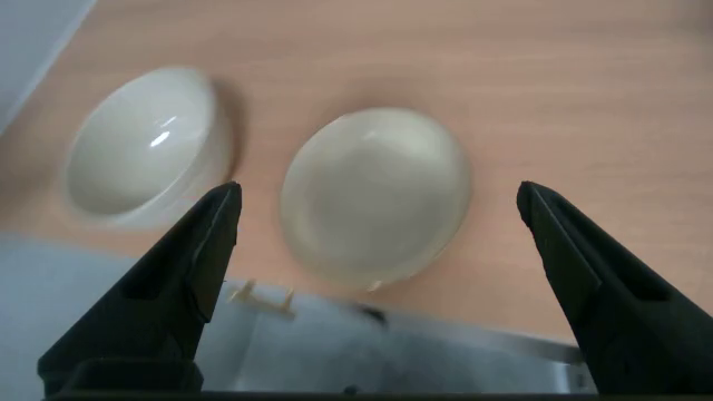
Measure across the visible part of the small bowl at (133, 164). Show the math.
Actual size ≈ 14.4 cm
Endpoints: (75, 212), (215, 98)
Size in pixels = √((215 - 75)² + (212 - 98)²) = 181 px
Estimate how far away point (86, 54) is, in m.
0.539
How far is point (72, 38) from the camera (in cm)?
56.9
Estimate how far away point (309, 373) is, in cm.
99.7
